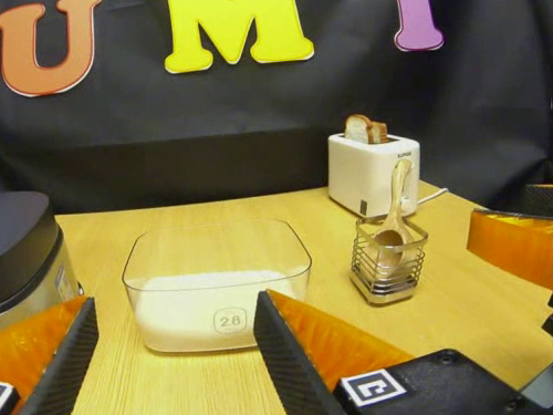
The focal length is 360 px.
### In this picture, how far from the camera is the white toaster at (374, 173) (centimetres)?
59.4 centimetres

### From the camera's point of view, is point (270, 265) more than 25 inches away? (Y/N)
N

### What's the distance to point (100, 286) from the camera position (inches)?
18.0 inches

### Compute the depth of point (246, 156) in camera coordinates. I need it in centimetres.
78.5 centimetres

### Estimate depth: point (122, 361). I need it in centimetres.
30.9 centimetres

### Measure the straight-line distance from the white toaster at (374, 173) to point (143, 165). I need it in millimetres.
503 millimetres

